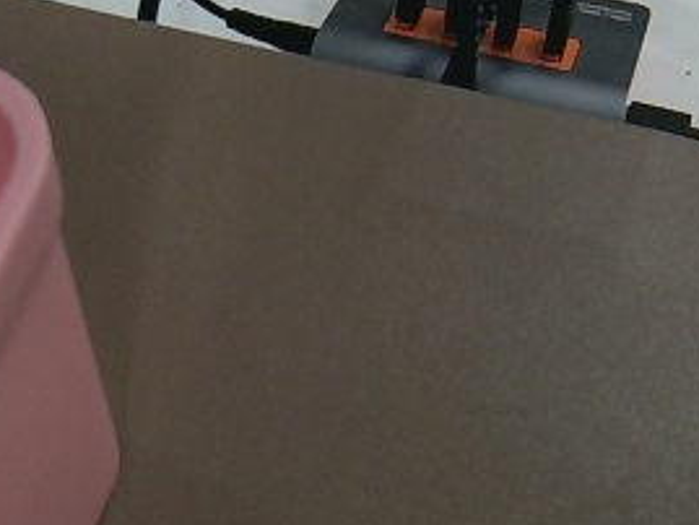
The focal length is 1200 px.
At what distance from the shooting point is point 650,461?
227 mm

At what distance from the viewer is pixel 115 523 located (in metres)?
0.223

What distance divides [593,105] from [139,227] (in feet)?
0.520

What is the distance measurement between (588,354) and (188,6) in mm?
234

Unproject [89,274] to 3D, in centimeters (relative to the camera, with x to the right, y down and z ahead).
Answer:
(-5.5, 0.2, 25.0)

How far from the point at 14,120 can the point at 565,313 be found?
5.18 inches

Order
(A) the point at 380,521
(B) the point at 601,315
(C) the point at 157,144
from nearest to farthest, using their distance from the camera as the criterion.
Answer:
1. (A) the point at 380,521
2. (B) the point at 601,315
3. (C) the point at 157,144

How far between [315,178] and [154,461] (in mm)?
71

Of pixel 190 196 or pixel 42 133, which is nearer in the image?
pixel 42 133

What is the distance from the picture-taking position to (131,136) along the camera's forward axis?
0.267 metres

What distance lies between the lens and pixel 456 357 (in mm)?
239

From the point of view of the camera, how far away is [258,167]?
0.262 meters

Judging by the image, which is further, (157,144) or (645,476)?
(157,144)

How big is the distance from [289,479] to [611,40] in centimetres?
20.4

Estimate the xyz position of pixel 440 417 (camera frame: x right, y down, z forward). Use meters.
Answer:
(0.018, 0.030, 0.232)

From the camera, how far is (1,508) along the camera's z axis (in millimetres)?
163

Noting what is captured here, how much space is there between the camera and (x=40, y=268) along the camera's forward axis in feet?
0.498

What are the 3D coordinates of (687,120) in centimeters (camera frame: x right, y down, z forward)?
(9.7, -4.1, 36.2)

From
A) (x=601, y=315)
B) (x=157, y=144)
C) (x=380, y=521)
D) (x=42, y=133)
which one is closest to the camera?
(x=42, y=133)

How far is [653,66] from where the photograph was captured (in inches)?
15.86

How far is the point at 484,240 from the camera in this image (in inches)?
9.90

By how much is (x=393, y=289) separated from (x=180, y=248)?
0.150ft

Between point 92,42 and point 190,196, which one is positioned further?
point 92,42
